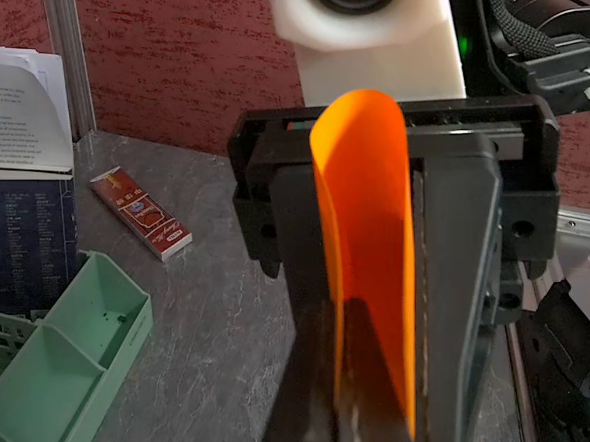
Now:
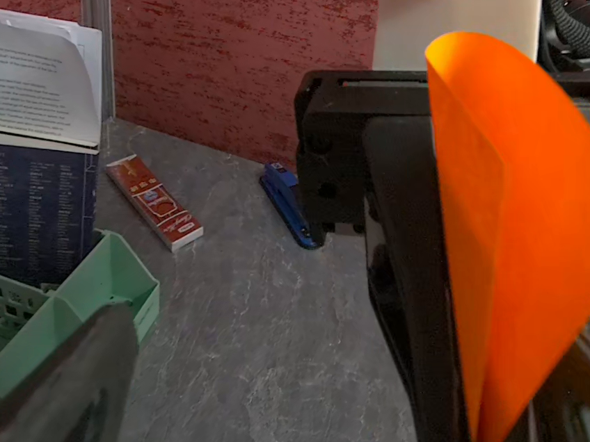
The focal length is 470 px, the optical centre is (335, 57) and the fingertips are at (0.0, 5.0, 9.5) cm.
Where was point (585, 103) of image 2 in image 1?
[513, 129]
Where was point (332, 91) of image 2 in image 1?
[275, 136]
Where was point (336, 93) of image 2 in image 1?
[279, 138]
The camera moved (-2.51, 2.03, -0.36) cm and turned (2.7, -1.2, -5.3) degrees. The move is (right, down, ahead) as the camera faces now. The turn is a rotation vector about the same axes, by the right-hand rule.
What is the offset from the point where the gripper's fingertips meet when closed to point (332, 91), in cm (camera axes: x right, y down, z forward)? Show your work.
Same point in image 1: (275, 136)
Lens distortion: small
Without the rotation = (275, 136) rotated by (-2.7, 1.2, 5.3) degrees = (276, 153)
Shift in y = 153 - 91 = 62 px
Pixels from centre = 153 - 57 = 96 px
Depth = (focal length * move down - pixels from centre * move ahead) / shift = (470 * 2.03 - 96 * (-0.36)) / 62 = (954.1 - (-34.56)) / 62 = 988.66 / 62 = 15.9 cm
Right of the camera = (x - centre x) * depth / focal length = (332 - 335) * 15.9 / 470 = -0.1 cm
Down from the camera = (y - centre y) * depth / focal length = (91 - 57) * 15.9 / 470 = 1.2 cm
From the fingertips = (right, down, depth) - fingertips = (-0.1, 1.2, 15.9) - (0.0, 5.0, 9.5) = (-0.1, -3.8, 6.4) cm
Between the fingers? no
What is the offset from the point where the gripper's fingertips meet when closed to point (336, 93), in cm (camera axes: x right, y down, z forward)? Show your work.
Same point in image 1: (279, 138)
Lens distortion: small
Without the rotation = (279, 138) rotated by (-2.7, 1.2, 5.3) degrees = (280, 156)
Shift in y = 156 - 93 = 63 px
Pixels from centre = 156 - 57 = 99 px
Depth = (focal length * move down - pixels from centre * move ahead) / shift = (470 * 2.03 - 99 * (-0.36)) / 63 = (954.1 - (-35.64)) / 63 = 989.74 / 63 = 15.7 cm
Right of the camera = (x - centre x) * depth / focal length = (336 - 335) * 15.7 / 470 = 0.0 cm
Down from the camera = (y - centre y) * depth / focal length = (93 - 57) * 15.7 / 470 = 1.2 cm
From the fingertips = (right, down, depth) - fingertips = (0.0, 1.2, 15.7) - (0.0, 5.0, 9.5) = (0.0, -3.8, 6.2) cm
Between the fingers? no
